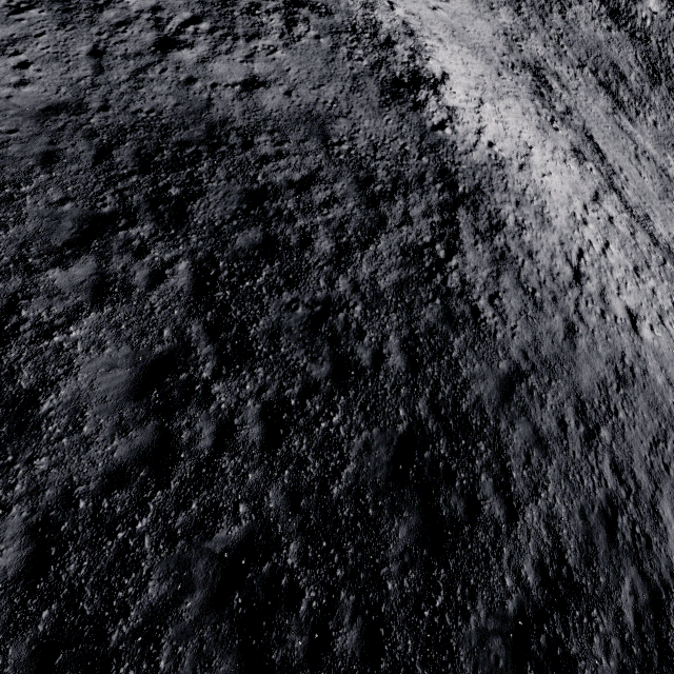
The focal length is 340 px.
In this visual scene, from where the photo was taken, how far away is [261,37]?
1388cm

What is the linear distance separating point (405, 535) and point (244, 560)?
329 centimetres

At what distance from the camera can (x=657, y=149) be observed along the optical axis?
3844 cm

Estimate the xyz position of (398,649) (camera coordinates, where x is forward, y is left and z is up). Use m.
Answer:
(6.20, -1.13, -5.74)

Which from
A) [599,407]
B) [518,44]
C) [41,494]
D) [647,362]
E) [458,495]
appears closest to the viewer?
[41,494]

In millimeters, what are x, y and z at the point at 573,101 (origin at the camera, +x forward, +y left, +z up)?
(32781, -22998, 22896)

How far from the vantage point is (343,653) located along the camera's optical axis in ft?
19.6

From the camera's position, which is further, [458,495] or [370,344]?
[370,344]

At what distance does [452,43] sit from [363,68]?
14.7 metres

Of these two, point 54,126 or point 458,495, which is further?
point 54,126

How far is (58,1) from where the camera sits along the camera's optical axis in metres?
10.9

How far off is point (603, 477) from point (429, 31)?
96.6 ft

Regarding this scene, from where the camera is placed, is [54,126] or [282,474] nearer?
[282,474]

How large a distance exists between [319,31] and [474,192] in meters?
10.9

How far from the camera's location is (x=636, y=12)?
53250mm

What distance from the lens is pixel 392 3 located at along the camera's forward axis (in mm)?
23203

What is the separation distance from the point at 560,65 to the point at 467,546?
51.0 metres

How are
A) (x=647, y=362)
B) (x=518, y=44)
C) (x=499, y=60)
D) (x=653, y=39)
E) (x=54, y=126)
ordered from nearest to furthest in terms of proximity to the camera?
1. (x=54, y=126)
2. (x=647, y=362)
3. (x=499, y=60)
4. (x=518, y=44)
5. (x=653, y=39)

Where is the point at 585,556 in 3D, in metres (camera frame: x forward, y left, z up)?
(8.05, -5.92, -5.24)

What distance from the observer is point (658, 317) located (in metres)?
15.8

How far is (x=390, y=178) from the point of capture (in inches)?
500

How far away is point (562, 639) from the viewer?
277 inches

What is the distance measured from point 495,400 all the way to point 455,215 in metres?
7.51
